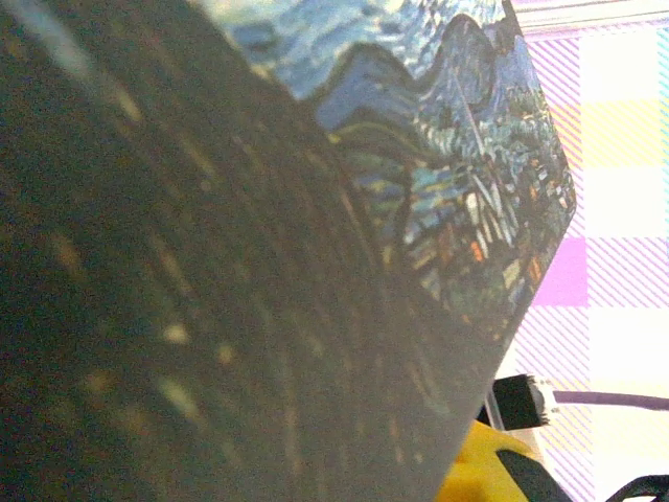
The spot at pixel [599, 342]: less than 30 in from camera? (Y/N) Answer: Y
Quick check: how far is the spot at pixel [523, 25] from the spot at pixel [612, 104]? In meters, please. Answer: That's roughly 0.154 m.
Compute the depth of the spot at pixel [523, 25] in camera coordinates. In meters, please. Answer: Roughly 0.537 m from the viewpoint.
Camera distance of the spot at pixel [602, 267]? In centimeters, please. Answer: Close to 51.2 cm.
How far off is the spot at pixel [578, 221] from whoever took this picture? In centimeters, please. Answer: Approximately 52.4 cm.
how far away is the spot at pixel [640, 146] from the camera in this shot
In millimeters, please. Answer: Depth: 516 mm.
